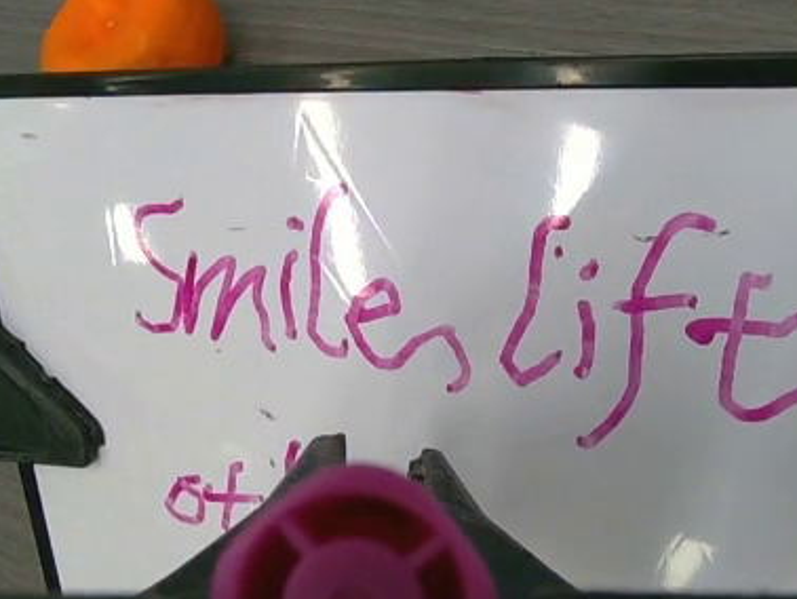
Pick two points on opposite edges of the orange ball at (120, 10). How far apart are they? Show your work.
Physical size ≈ 7.1 cm
Edges: (62, 10), (218, 10)
Size in pixels = 218 - 62 = 156 px
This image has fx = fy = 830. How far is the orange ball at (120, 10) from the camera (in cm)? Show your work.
Depth = focal length × physical size / size in pixels = 830 × 7.1 / 156 = 37.8 cm
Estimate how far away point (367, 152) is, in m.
0.171
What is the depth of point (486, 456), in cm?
18.5
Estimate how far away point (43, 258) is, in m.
0.218
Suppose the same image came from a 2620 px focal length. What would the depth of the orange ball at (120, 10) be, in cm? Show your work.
Depth = focal length × physical size / size in pixels = 2620 × 7.1 / 156 = 119.2 cm
